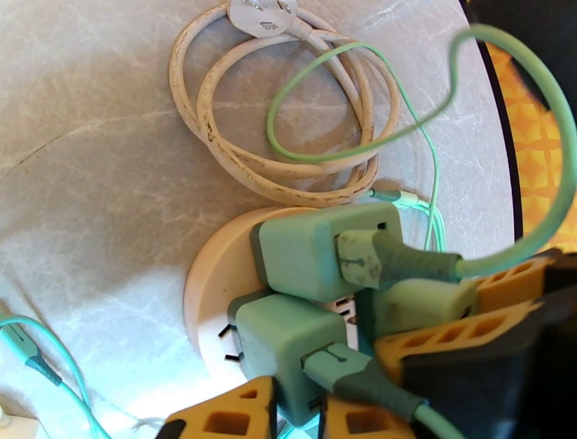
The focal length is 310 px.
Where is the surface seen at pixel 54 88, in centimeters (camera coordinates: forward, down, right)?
(9.3, -6.6, -11.0)

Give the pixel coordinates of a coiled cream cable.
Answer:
[288,172]

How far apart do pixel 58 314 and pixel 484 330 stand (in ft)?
0.529

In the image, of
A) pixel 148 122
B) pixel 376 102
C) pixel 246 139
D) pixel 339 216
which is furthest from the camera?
pixel 376 102

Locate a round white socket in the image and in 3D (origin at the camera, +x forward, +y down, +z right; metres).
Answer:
(210,282), at (0.111, 0.019, -0.030)

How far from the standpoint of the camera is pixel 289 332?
0.270 feet

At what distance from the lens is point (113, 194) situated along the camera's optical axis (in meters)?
0.115

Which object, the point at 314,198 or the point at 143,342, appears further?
the point at 314,198

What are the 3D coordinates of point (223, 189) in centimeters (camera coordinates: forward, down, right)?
(14.0, -2.0, -3.2)

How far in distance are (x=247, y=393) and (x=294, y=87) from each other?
14.8 centimetres

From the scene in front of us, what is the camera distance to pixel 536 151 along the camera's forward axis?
33.8cm

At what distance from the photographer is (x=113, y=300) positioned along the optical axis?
11.7 cm

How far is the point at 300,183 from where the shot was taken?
0.523 feet

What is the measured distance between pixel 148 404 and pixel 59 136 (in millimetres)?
138

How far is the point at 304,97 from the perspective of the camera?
15.8 centimetres

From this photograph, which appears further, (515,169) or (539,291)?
(515,169)

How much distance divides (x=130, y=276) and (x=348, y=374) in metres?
0.101

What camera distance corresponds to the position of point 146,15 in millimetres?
109

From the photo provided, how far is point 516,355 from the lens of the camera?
39mm
